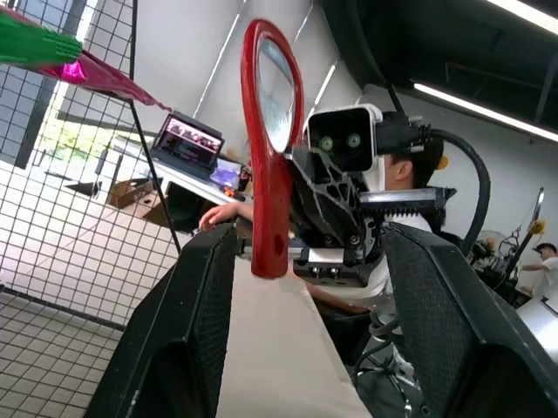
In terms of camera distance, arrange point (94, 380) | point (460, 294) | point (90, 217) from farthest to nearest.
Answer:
point (90, 217) → point (94, 380) → point (460, 294)

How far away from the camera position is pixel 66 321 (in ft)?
0.97

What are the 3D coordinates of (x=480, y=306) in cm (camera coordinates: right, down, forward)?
(3.7, 1.7, 6.2)

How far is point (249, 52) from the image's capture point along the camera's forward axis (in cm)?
10.9

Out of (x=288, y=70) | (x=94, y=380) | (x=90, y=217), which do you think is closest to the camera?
(x=288, y=70)

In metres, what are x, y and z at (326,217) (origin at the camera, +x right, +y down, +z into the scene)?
(0.019, 0.002, 0.137)

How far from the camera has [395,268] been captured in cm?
9.5

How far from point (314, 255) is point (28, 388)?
211 millimetres

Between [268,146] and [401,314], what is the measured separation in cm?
6.0

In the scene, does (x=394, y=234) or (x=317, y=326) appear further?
(x=317, y=326)

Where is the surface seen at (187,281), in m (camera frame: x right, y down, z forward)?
(-0.018, 0.014, 0.070)

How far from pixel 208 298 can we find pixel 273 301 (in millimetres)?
463

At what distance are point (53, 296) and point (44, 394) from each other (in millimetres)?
109

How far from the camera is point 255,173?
10.2 cm

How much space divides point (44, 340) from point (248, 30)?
0.28 meters

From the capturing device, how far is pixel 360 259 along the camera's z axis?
0.17 meters

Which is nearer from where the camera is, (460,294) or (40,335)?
(460,294)

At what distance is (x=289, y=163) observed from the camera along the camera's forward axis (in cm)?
11.4

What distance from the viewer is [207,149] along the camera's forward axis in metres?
1.60

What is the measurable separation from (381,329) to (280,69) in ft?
0.77

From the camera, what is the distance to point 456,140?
19.7 centimetres

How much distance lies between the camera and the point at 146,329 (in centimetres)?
6.2

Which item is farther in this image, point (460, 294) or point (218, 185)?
point (218, 185)
